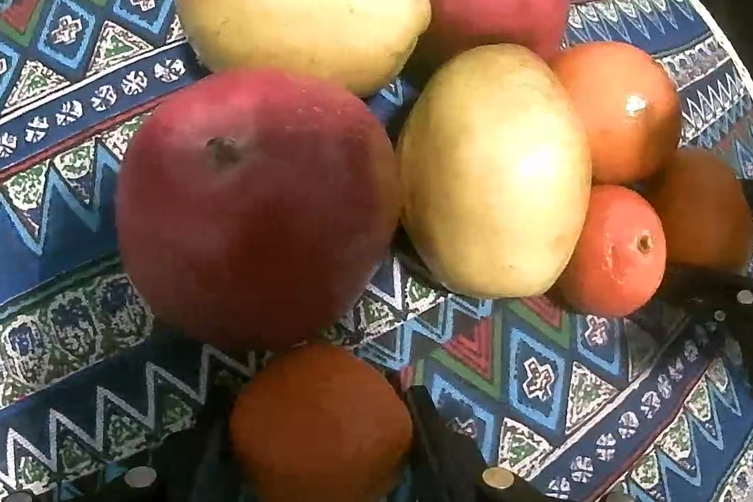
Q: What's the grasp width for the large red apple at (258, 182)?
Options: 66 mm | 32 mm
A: 66 mm
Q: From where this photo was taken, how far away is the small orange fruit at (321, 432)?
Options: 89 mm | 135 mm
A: 89 mm
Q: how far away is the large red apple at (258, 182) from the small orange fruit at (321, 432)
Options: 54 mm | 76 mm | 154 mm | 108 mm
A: 54 mm
